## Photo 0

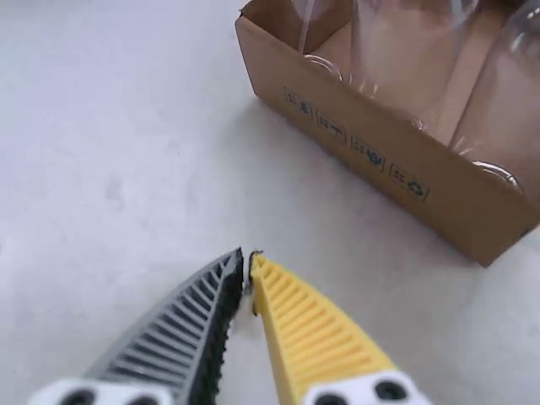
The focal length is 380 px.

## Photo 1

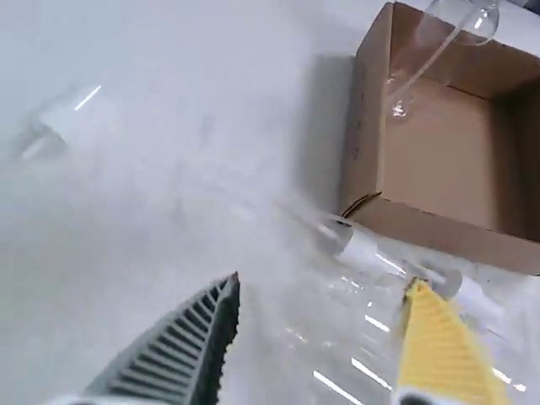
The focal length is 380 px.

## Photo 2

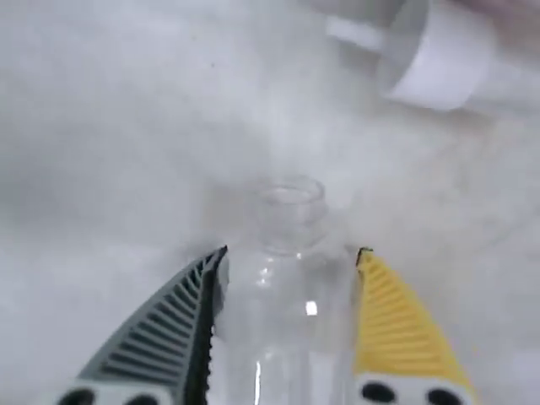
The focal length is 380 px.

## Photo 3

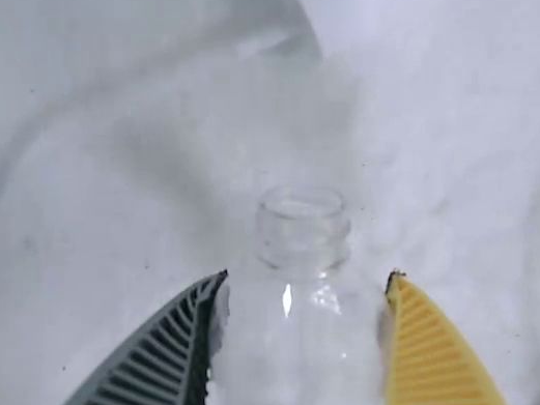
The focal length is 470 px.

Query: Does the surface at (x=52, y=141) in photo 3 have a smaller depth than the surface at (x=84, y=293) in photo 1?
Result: yes
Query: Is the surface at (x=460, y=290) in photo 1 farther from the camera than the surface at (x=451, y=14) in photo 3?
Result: yes
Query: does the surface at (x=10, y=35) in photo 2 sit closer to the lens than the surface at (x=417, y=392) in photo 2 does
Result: no
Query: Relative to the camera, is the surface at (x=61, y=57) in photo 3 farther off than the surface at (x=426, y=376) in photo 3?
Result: yes
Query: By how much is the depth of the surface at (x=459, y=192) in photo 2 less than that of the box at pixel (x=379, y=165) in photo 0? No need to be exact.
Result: 5 centimetres
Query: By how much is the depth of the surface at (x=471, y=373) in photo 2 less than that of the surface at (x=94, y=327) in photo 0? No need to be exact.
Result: 3 centimetres
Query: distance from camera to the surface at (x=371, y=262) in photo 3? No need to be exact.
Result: roughly 15 centimetres
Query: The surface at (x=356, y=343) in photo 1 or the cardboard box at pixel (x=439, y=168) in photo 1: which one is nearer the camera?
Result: the surface at (x=356, y=343) in photo 1
